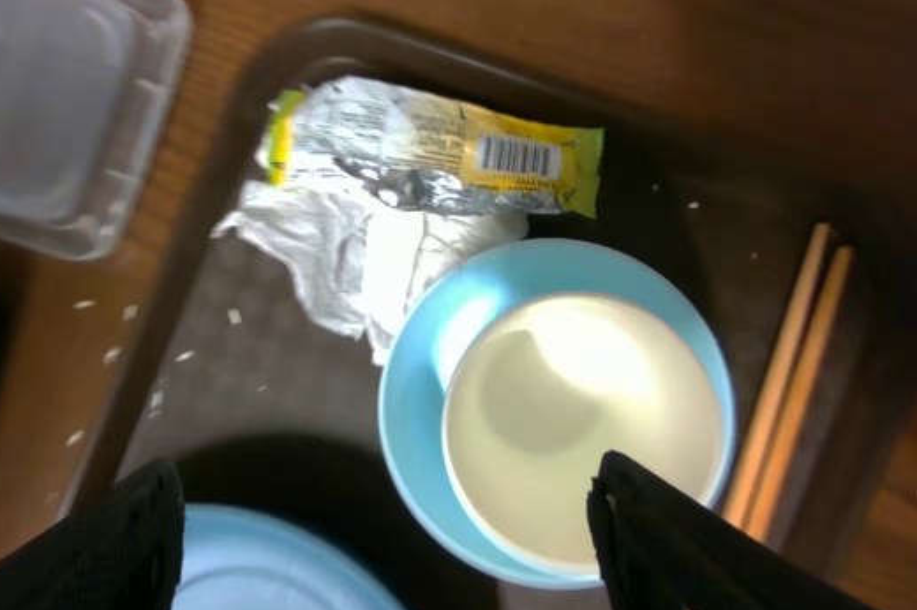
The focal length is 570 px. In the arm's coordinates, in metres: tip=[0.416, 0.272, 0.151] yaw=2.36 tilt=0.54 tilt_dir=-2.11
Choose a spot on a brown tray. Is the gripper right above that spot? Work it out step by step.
Brown tray: pixel (263, 415)
Going straight down, the gripper lands at: (424, 419)
Offset right in the image ≈ -0.076 m
Offset up in the image ≈ -0.003 m
Image right, in the arm's axes = (cos(yaw), sin(yaw)) = (cos(2.36), sin(2.36)) = (-0.710, 0.704)
Image up, in the arm's axes = (-sin(yaw), cos(yaw)) = (-0.704, -0.710)
Move = offset right × image right + offset up × image up = -0.076 × (-0.710, 0.704) + (-0.003) × (-0.704, -0.710) = (0.056, -0.051) m
Target = tip + move = (0.416, 0.272) + (0.056, -0.051) = (0.472, 0.221) m
Distance to move = √(0.056² + (-0.051)²) = 0.076 m
Lined up (within 0.02 m)? 0.076 ≥ 0.02, so no
